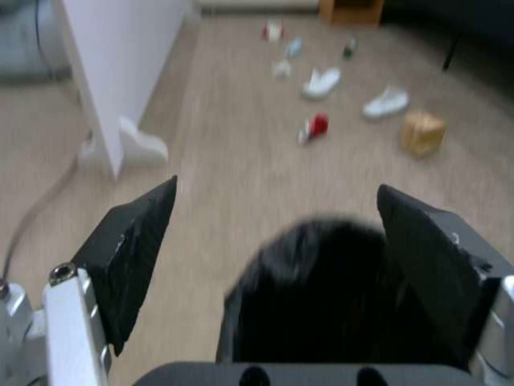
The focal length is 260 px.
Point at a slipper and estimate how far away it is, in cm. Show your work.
Pixel: (322, 83)
Edge pixels: (311, 76), (331, 89)
Size in the image = √((331 − 311)² + (89 − 76)²) = 24 px
Actual size ≈ 10.8 cm
Distance = focal length × actual size / size in the image = 260 × 10.8 / 24 = 117.0 cm
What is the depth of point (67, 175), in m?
0.811
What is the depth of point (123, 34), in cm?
86.6
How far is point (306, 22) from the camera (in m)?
2.016
